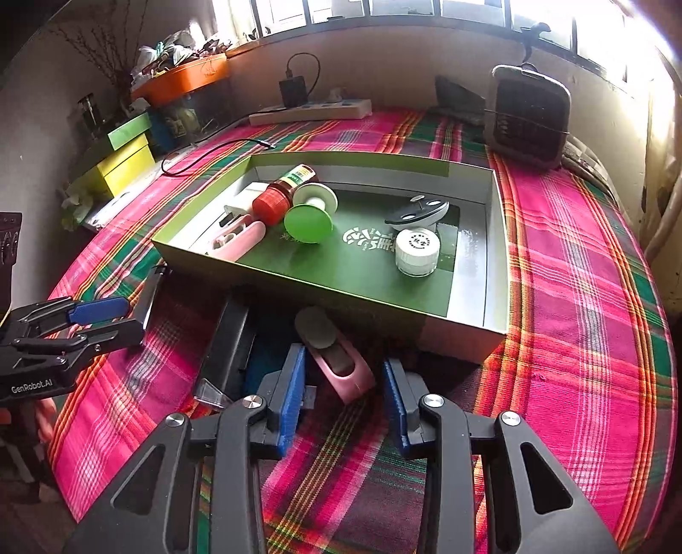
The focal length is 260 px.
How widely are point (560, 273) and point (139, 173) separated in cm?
74.5

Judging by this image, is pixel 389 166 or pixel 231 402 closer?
pixel 231 402

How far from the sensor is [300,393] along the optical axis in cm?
9.9

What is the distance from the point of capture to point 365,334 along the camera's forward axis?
13.6 cm

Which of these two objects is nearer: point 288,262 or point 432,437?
point 432,437

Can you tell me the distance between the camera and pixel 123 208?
34.2 centimetres

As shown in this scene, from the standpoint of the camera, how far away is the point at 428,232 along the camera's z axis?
0.504ft

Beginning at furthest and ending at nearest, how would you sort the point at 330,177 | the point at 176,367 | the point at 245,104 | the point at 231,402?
the point at 245,104 > the point at 330,177 > the point at 176,367 > the point at 231,402

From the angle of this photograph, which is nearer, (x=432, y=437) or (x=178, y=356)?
(x=432, y=437)

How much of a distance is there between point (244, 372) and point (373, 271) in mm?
98

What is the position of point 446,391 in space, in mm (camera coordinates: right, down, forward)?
(53, 52, 114)

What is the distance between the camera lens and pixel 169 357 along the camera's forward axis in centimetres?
14.4

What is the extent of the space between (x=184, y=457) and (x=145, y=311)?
0.148 metres

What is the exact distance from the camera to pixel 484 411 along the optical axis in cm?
10.3

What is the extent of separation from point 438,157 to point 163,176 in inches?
18.35

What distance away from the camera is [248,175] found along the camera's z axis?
256mm

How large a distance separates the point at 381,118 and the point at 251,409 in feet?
1.584

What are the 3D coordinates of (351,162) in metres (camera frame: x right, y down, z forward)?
(0.011, -0.111, 0.217)

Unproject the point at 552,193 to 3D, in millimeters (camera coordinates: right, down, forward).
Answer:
(246, -107, 214)

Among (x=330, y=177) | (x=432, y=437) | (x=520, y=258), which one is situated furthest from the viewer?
(x=330, y=177)

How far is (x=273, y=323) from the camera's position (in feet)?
0.485

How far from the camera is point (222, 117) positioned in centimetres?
55.6

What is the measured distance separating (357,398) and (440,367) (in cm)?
4.5
